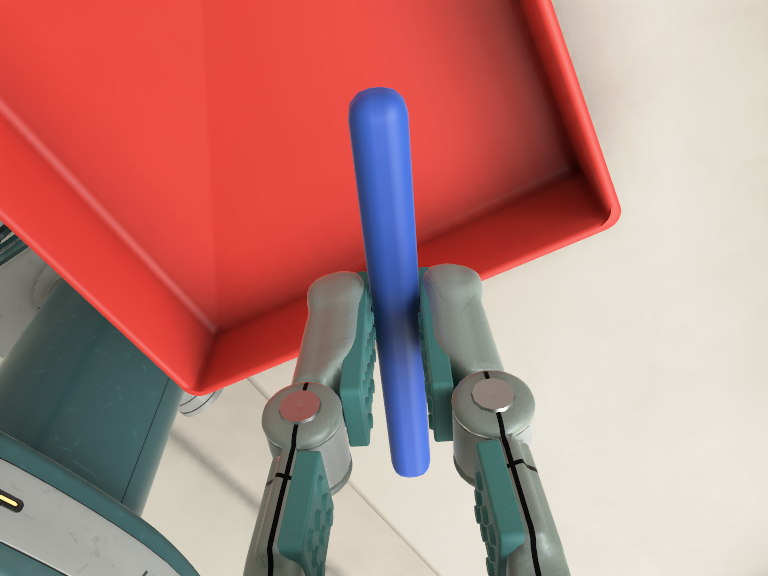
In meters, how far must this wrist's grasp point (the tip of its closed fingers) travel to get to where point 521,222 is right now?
0.163

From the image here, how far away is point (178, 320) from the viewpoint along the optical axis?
30.9 centimetres

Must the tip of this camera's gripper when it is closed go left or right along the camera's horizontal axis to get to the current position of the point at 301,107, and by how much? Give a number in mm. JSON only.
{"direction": "left", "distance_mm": 38}

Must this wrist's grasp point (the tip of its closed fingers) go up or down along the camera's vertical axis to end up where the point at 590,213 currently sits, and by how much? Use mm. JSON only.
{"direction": "up", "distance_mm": 40}

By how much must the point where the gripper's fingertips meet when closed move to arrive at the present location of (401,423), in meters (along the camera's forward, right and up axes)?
(0.019, 0.002, -0.023)

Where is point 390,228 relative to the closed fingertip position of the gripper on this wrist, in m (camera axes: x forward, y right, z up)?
(-0.013, -0.001, 0.019)

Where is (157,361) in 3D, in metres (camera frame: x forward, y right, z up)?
(0.285, -0.108, -0.035)

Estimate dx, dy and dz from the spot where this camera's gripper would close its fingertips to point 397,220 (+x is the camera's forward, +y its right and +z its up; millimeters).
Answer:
(-13, 0, 21)

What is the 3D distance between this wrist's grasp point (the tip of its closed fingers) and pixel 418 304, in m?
0.007

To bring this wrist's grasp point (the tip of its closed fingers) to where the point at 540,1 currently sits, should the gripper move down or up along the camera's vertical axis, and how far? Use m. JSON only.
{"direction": "up", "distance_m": 0.100}

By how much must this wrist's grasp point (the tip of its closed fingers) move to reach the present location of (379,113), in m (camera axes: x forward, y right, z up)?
(-0.025, -0.003, 0.036)

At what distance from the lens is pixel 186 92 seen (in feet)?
0.826

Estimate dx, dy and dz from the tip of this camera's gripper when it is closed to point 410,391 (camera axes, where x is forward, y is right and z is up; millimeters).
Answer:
(13, 3, -14)

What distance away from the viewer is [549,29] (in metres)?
0.195

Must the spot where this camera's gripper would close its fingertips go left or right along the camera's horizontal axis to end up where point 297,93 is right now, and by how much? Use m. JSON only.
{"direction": "left", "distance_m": 0.039}

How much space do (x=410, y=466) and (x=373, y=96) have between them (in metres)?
0.093

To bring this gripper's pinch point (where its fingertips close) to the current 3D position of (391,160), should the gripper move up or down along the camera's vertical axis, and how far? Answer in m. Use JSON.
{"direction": "up", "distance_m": 0.030}

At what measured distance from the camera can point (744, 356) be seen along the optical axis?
355 millimetres
